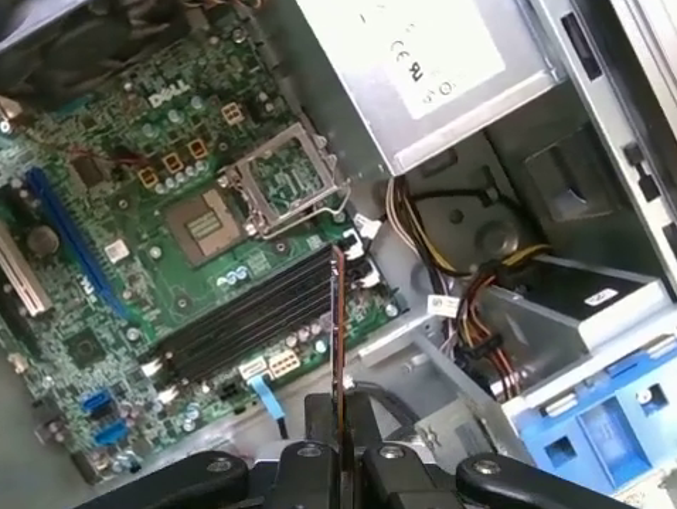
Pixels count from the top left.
Checking: how far is point (x=511, y=438) from my camera right now?
[a] 136 millimeters
[b] 253 millimeters
Answer:
b
What distance is there between point (x=155, y=272) and point (x=639, y=12)?
[a] 294 millimeters
[b] 614 millimeters
[c] 67 millimeters
[d] 141 millimeters
Answer:
a
What's nearer the camera in this picture, point (x=606, y=64) or point (x=155, y=272)?
[a] point (x=606, y=64)
[b] point (x=155, y=272)
Answer:
a
